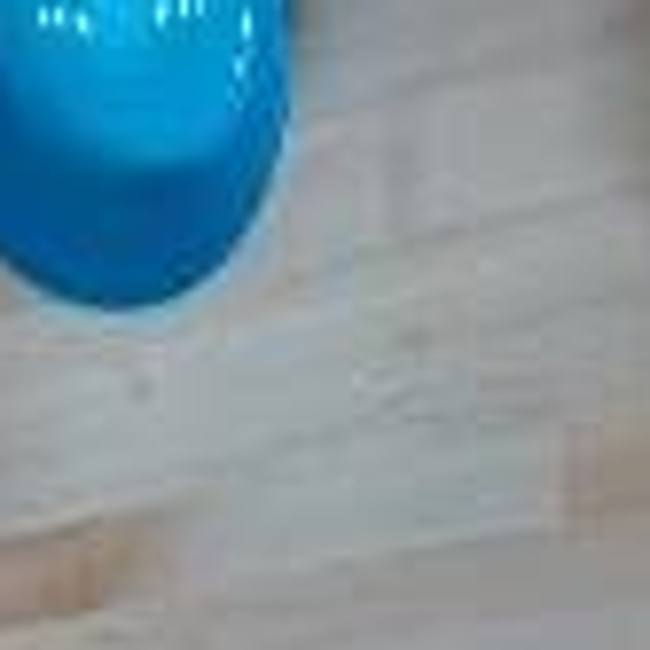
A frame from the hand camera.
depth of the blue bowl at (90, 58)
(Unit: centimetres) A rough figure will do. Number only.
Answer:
33
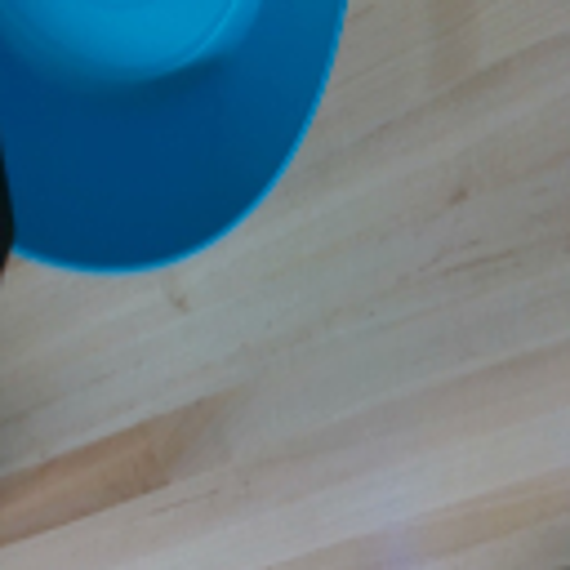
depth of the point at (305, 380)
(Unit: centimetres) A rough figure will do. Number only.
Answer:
24
